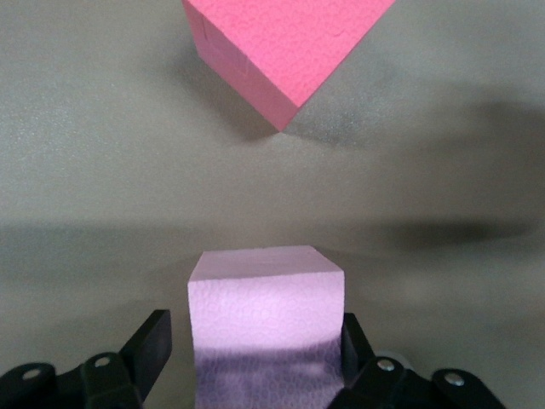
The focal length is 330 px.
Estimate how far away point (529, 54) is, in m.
0.199
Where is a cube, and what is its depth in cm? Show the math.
Pixel: (267, 306)
Edges: (191, 329), (340, 326)
Size in the image = √((340 - 191)² + (329 - 326)²) = 149 px
Physical size ≈ 5.8 cm
Depth = focal length × physical size / size in the image = 330 × 5.8 / 149 = 12.8 cm
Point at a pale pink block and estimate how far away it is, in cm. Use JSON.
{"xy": [275, 48], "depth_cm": 12.4}
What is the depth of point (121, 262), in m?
0.178
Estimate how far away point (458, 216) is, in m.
0.200
